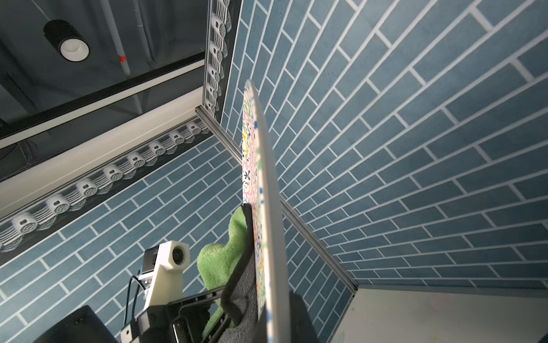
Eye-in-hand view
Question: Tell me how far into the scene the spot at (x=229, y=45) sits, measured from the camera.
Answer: 60 cm.

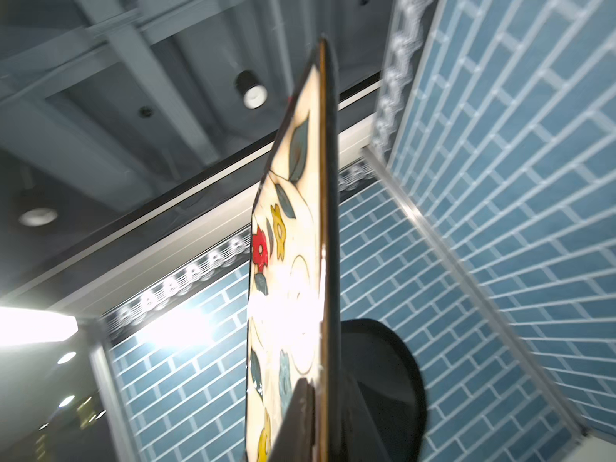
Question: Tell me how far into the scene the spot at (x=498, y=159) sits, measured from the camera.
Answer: 48 cm.

